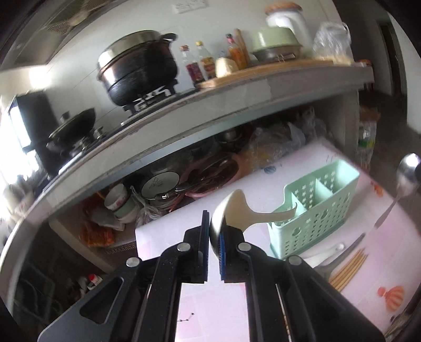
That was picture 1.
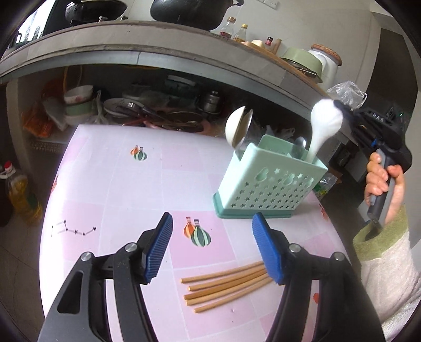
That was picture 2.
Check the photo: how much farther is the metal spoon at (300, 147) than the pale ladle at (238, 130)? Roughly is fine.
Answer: 50 mm
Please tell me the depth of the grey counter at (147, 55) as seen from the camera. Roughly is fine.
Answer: 295 mm
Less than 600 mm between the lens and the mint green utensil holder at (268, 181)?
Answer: yep
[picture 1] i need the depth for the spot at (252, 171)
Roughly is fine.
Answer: 552 mm
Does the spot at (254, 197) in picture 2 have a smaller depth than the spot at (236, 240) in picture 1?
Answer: nope
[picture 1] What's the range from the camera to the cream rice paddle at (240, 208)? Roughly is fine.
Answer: 129 mm
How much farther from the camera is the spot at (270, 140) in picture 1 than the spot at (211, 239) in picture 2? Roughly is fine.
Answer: 322 mm
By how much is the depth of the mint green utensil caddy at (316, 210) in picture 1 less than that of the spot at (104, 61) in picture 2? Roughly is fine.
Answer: 79 mm
